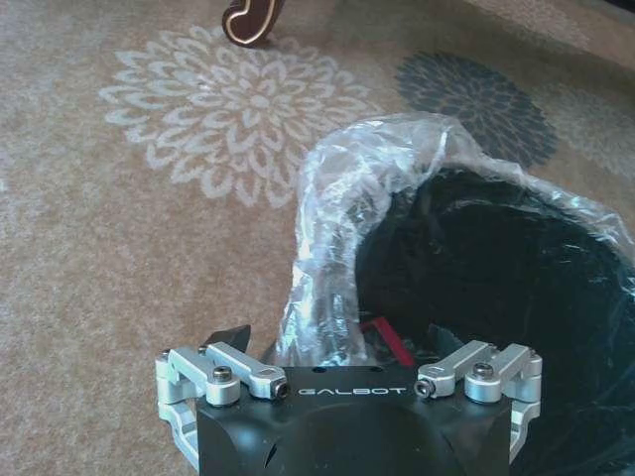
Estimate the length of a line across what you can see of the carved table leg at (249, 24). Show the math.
Real size ≈ 9.6 cm
Endpoints: (221, 24), (274, 24)
Size in the image = 274 - 221 = 53 px
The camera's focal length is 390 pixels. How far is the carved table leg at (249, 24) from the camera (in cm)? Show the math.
Distance from the camera = focal length × real size / size in the image = 390 × 9.6 / 53 = 70.6 cm
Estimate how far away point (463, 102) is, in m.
0.82
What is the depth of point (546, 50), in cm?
111.6
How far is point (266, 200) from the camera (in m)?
0.53
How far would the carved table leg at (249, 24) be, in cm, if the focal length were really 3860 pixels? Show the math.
Distance from the camera = focal length × real size / size in the image = 3860 × 9.6 / 53 = 699.2 cm
